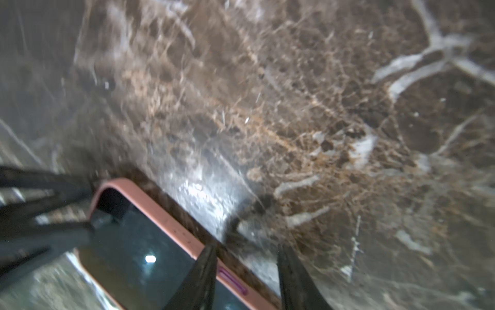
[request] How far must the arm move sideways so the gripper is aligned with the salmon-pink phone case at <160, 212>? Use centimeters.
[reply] left by 5.2 cm
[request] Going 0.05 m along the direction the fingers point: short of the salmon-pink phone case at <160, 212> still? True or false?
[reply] false
